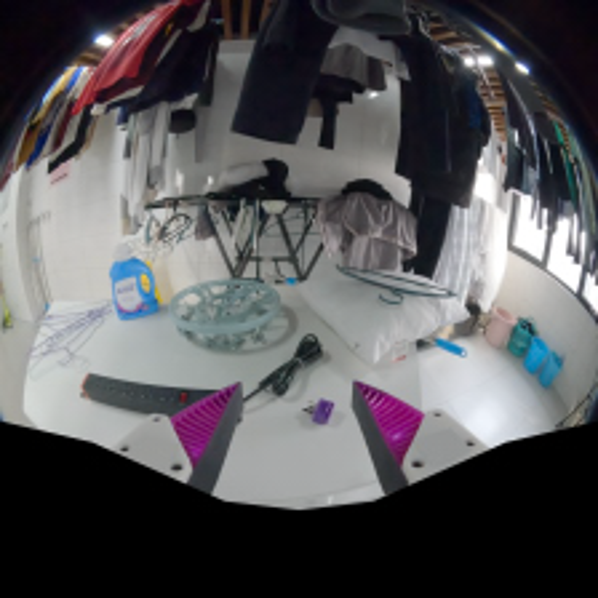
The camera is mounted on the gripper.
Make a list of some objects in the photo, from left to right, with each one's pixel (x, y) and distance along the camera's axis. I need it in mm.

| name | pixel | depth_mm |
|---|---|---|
| blue detergent bottle | [132, 284] | 562 |
| black power strip | [142, 399] | 313 |
| black metal rack | [300, 270] | 1698 |
| wire clothes hanger | [353, 273] | 686 |
| white plastic package | [353, 311] | 536 |
| gray shirt | [367, 230] | 1127 |

